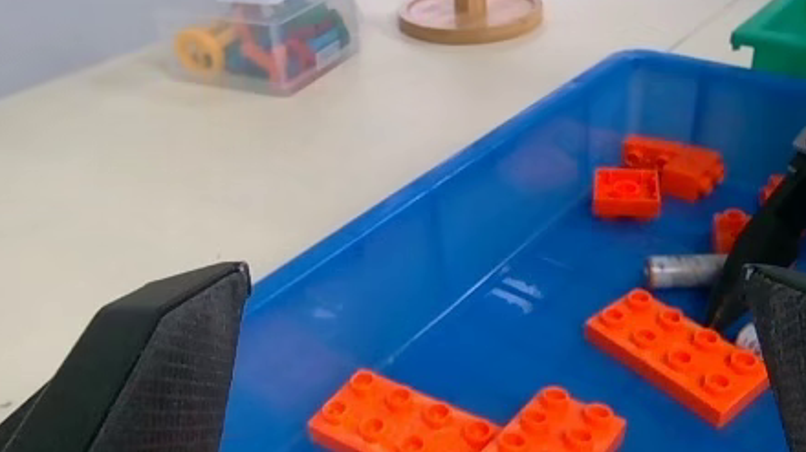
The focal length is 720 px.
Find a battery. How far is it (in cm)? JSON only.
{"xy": [689, 269], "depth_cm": 29.5}
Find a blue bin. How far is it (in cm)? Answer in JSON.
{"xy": [460, 288], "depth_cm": 30.2}
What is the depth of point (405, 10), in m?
0.636
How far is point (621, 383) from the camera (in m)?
0.257
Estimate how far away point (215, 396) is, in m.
0.087
